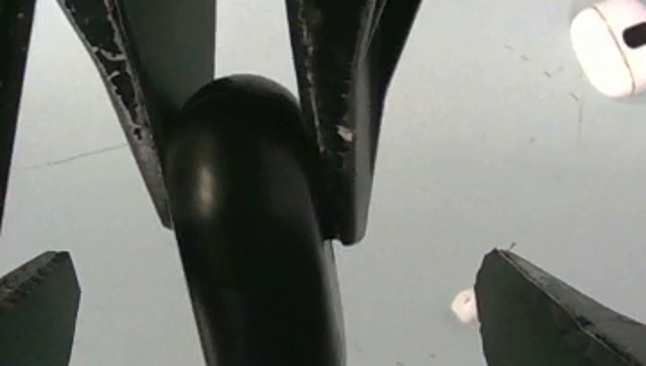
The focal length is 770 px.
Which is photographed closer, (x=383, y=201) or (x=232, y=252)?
(x=232, y=252)

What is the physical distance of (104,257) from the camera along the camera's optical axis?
408 mm

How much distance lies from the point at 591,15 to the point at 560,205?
0.342ft

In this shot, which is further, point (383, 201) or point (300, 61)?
point (383, 201)

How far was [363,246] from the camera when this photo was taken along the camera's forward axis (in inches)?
16.41

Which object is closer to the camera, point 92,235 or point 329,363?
point 329,363

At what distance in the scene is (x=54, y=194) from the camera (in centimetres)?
41.2

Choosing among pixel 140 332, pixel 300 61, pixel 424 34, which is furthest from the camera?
pixel 424 34

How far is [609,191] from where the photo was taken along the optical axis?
0.43 meters

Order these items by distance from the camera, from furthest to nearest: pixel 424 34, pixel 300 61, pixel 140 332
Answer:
pixel 424 34
pixel 140 332
pixel 300 61

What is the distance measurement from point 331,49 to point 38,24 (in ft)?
1.19

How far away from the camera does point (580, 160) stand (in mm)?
431

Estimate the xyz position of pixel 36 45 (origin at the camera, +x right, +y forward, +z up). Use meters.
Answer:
(-0.162, 0.425, 0.077)

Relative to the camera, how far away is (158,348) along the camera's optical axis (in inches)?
15.83

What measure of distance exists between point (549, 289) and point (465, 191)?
12.10 inches

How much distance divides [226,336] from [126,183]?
0.30 m

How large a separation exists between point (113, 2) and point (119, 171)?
0.31 meters

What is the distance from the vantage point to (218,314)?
0.410ft

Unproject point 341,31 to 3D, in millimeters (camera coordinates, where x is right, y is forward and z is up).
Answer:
(2, 110, 22)

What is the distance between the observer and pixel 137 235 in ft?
1.35

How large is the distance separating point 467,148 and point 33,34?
0.25m

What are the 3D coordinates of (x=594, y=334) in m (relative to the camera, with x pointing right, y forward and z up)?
(0.035, 0.102, -0.020)

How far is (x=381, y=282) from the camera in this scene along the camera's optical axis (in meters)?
0.41
